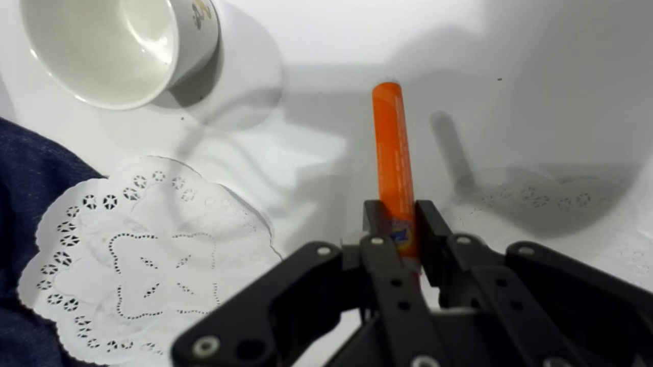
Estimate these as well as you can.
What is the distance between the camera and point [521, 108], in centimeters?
~29.7 cm
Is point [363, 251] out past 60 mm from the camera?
yes
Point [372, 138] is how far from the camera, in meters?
~0.319 m
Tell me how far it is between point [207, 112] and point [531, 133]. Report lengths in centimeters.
~27.0 cm
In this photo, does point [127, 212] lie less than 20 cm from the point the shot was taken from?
no
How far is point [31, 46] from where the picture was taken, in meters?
~0.219 m
